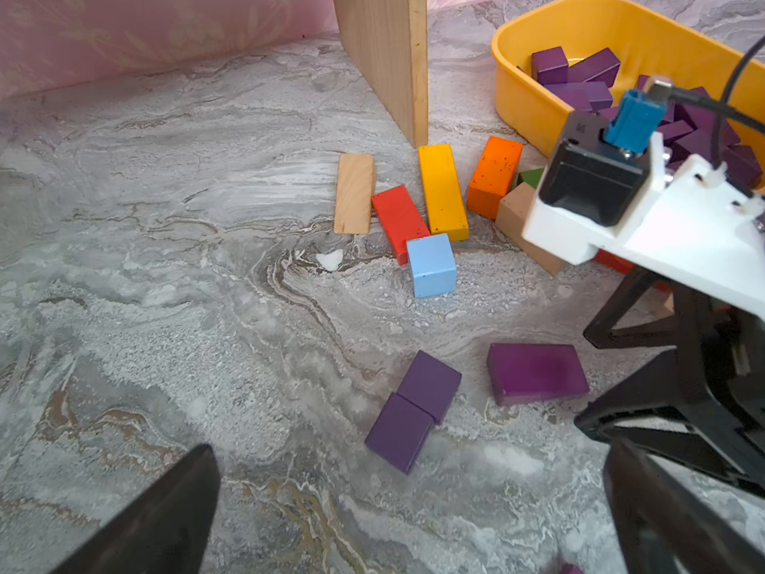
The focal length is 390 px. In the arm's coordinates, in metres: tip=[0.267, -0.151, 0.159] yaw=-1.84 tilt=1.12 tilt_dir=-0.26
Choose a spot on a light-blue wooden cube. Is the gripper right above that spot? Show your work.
Light-blue wooden cube: at (430, 264)
Where the gripper would land: (417, 512)
Offset right in the picture ≈ 0.011 m
Offset up in the picture ≈ 0.130 m
Picture right, in the arm's axes = (cos(yaw), sin(yaw)) = (cos(-1.84), sin(-1.84)) = (-0.266, -0.964)
Picture up, in the arm's axes = (-sin(yaw), cos(yaw)) = (0.964, -0.266)
Move = offset right × picture right + offset up × picture up = 0.011 × (-0.266, -0.964) + 0.130 × (0.964, -0.266) = (0.122, -0.045) m
New position = tip + move = (0.267, -0.151) + (0.122, -0.045) = (0.389, -0.196) m
Distance to move = √(0.122² + (-0.045)²) = 0.130 m
Lined up (within 0.02 m)? 0.130 ≥ 0.02, so no
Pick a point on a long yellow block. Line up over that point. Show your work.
Long yellow block: at (441, 191)
Where the gripper would land: (417, 512)
Offset right in the picture ≈ 0.021 m
Offset up in the picture ≈ 0.204 m
Picture right, in the arm's axes = (cos(yaw), sin(yaw)) = (cos(-1.84), sin(-1.84)) = (-0.266, -0.964)
Picture up, in the arm's axes = (-sin(yaw), cos(yaw)) = (0.964, -0.266)
Move = offset right × picture right + offset up × picture up = 0.021 × (-0.266, -0.964) + 0.204 × (0.964, -0.266) = (0.191, -0.075) m
New position = tip + move = (0.267, -0.151) + (0.191, -0.075) = (0.458, -0.226) m
Distance to move = √(0.191² + (-0.075)²) = 0.205 m
Lined up before moving (within 0.02 m)? 0.205 ≥ 0.02, so no
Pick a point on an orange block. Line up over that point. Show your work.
Orange block: at (493, 172)
Where the gripper would land: (417, 512)
Offset right in the picture ≈ 0.062 m
Offset up in the picture ≈ 0.208 m
Picture right, in the arm's axes = (cos(yaw), sin(yaw)) = (cos(-1.84), sin(-1.84)) = (-0.266, -0.964)
Picture up, in the arm's axes = (-sin(yaw), cos(yaw)) = (0.964, -0.266)
Move = offset right × picture right + offset up × picture up = 0.062 × (-0.266, -0.964) + 0.208 × (0.964, -0.266) = (0.184, -0.115) m
New position = tip + move = (0.267, -0.151) + (0.184, -0.115) = (0.451, -0.266) m
Distance to move = √(0.184² + (-0.115)²) = 0.217 m
Lined up before moving (within 0.02 m)? 0.217 ≥ 0.02, so no
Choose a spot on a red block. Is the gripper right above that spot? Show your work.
Red block: at (400, 221)
Where the gripper would land: (417, 512)
Offset right in the picture ≈ -0.011 m
Offset up in the picture ≈ 0.176 m
Picture right, in the arm's axes = (cos(yaw), sin(yaw)) = (cos(-1.84), sin(-1.84)) = (-0.266, -0.964)
Picture up, in the arm's axes = (-sin(yaw), cos(yaw)) = (0.964, -0.266)
Move = offset right × picture right + offset up × picture up = -0.011 × (-0.266, -0.964) + 0.176 × (0.964, -0.266) = (0.173, -0.036) m
New position = tip + move = (0.267, -0.151) + (0.173, -0.036) = (0.440, -0.187) m
Distance to move = √(0.173² + (-0.036)²) = 0.177 m
Lined up (within 0.02 m)? 0.177 ≥ 0.02, so no
